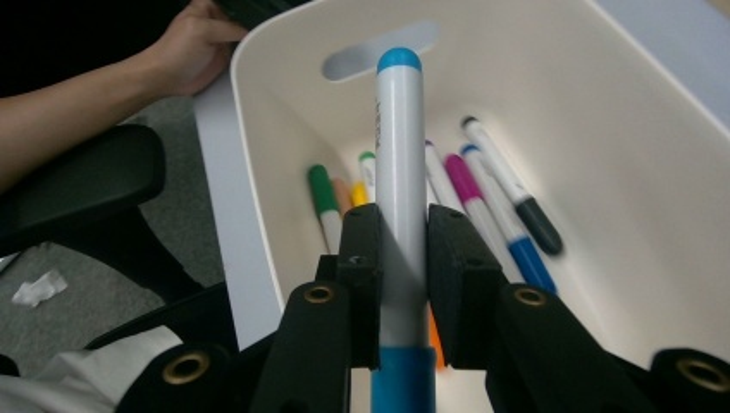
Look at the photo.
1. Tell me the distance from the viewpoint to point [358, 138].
About 31 centimeters.
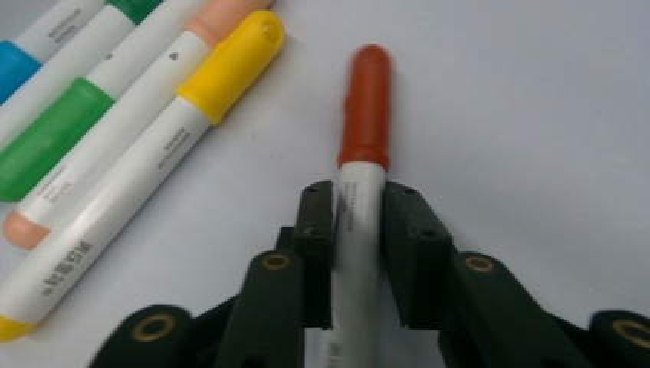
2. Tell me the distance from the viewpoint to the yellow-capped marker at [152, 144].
About 11 centimeters.
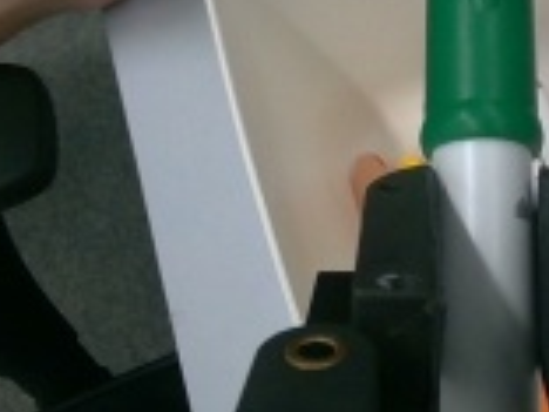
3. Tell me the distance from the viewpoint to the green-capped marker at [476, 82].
About 10 centimeters.
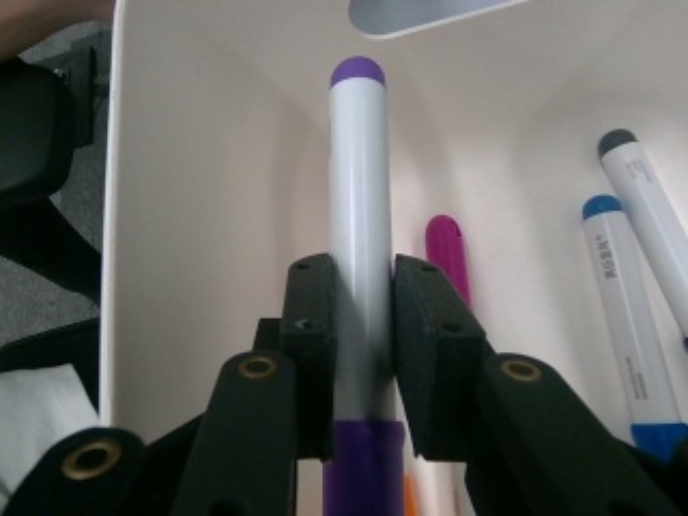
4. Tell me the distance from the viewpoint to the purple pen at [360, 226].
About 10 centimeters.
